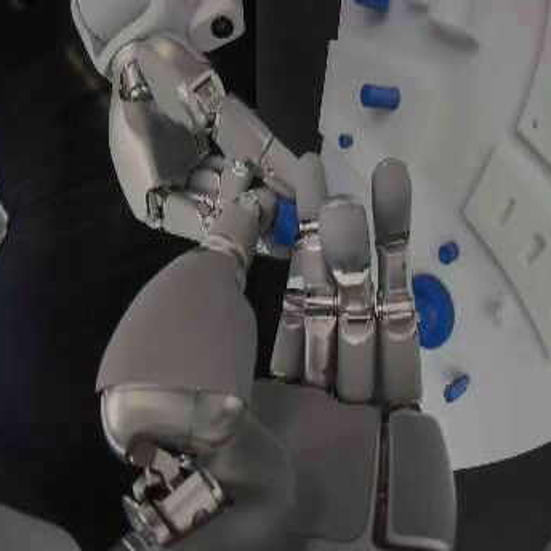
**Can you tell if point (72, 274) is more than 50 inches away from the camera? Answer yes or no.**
No

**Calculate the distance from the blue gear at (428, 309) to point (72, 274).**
Just about 43 inches.

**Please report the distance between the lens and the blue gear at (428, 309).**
Approximately 7 inches.

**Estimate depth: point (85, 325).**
Looks like 23 inches.

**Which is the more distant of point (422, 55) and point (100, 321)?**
Point (100, 321), it's more distant.

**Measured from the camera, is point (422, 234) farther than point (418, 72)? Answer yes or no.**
Yes

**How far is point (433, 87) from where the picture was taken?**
It's about 5 inches away.

